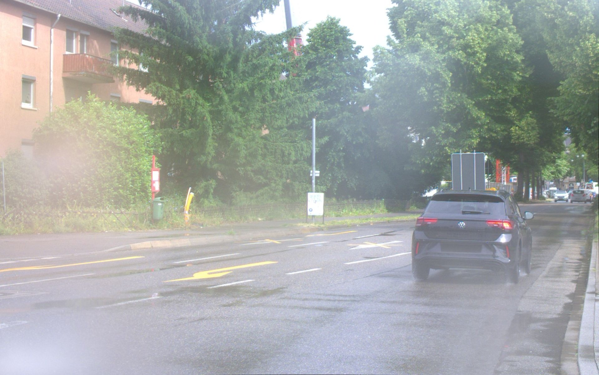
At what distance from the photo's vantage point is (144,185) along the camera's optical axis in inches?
1733

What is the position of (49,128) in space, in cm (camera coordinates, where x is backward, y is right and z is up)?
(-4516, -1048, 230)

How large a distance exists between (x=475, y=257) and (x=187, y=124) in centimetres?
3355

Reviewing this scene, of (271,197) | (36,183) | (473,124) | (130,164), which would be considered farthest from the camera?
(473,124)

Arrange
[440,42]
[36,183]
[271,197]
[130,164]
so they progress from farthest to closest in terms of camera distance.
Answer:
1. [440,42]
2. [271,197]
3. [130,164]
4. [36,183]

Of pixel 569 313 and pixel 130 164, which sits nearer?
pixel 569 313

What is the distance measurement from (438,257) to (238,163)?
30995 mm

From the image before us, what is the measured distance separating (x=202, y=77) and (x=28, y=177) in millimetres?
12330

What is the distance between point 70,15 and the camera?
48881 millimetres

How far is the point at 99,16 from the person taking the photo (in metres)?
53.7

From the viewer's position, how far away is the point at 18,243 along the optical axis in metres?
26.0

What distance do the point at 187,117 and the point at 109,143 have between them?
522 centimetres

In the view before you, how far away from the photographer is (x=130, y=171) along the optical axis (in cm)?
4376

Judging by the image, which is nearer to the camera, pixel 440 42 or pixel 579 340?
pixel 579 340

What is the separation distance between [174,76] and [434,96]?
1459 centimetres

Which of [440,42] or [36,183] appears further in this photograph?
[440,42]

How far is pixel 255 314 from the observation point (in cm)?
1309

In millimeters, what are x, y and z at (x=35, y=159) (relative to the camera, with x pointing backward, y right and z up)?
(-40331, -9885, 891)

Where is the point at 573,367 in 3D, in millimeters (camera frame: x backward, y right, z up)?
(-9660, 2498, -1650)

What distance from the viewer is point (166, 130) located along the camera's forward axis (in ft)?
151

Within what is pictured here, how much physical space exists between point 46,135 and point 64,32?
6.52 meters

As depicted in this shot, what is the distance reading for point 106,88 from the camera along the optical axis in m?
53.5

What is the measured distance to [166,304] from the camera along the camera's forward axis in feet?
44.8
